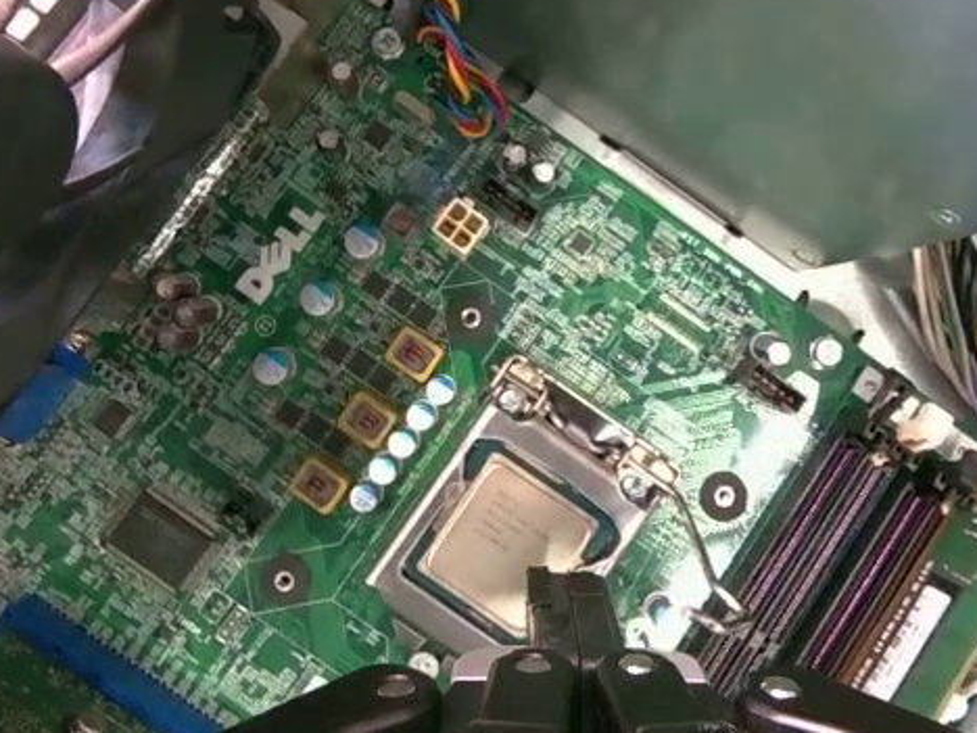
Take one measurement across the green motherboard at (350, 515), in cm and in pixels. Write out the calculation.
Physical span ~ 16.0 cm
Endpoints: (204, 717), (604, 169)
Span in the image = sqrt((604 - 204)**2 + (717 - 169)**2) = 678 px
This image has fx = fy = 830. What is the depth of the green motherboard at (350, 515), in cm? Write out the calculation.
Depth = focal length * physical span / span in the image = 830 * 16.0 / 678 = 19.6 cm
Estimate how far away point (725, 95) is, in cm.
15.2
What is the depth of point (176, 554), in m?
0.188
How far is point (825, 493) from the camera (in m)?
0.198
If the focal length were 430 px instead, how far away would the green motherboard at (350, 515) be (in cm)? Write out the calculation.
Depth = focal length * physical span / span in the image = 430 * 16.0 / 678 = 10.1 cm
